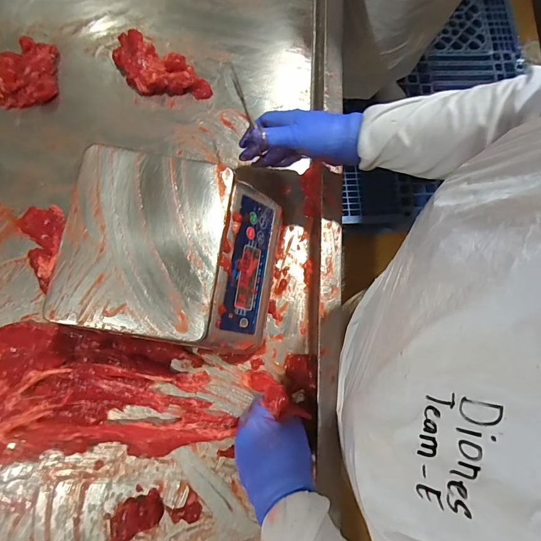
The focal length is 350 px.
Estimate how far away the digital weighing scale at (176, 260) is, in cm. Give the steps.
Edges: (60, 242), (272, 277)
Actual span ≈ 28.8 cm
Span in the image = √((272 − 60)² + (277 − 242)²) = 215 px
Distance from the camera = focal length × actual span ÷ span in the image = 350 × 28.8 ÷ 215 = 46.9 cm
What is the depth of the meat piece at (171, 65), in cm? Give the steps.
Edges: (114, 49), (206, 99)
Actual span ≈ 16.8 cm
Span in the image = √((206 − 114)² + (99 − 49)²) = 105 px
Distance from the camera = focal length × actual span ÷ span in the image = 350 × 16.8 ÷ 105 = 56.0 cm
